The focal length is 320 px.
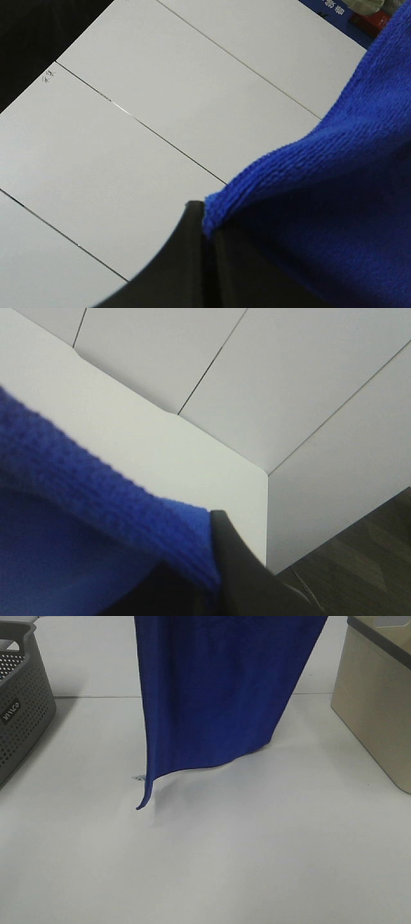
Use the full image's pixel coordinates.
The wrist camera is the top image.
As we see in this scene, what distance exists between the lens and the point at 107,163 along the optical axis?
3.086 ft

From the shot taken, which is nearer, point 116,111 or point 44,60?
point 116,111

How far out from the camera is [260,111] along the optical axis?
1.082 m

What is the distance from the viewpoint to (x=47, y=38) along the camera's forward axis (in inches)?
97.61

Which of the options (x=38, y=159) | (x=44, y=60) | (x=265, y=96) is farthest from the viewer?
(x=44, y=60)

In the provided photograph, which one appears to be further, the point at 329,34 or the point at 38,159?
the point at 329,34

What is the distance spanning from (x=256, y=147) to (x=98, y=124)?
510 mm

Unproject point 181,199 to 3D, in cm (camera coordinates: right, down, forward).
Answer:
(-6.9, 18.3, 97.7)

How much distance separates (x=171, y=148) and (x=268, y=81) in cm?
42.0

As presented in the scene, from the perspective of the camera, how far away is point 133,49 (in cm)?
104.2

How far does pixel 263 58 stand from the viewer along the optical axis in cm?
112.2

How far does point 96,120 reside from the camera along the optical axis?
3.154 ft

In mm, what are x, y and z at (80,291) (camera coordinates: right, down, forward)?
(-330, 403, 850)

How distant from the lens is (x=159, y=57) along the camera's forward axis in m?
1.052

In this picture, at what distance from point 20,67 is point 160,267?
2758 mm

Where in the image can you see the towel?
(320, 212)

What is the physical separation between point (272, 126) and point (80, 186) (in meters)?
0.638

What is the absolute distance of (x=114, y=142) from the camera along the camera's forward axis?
95.9cm
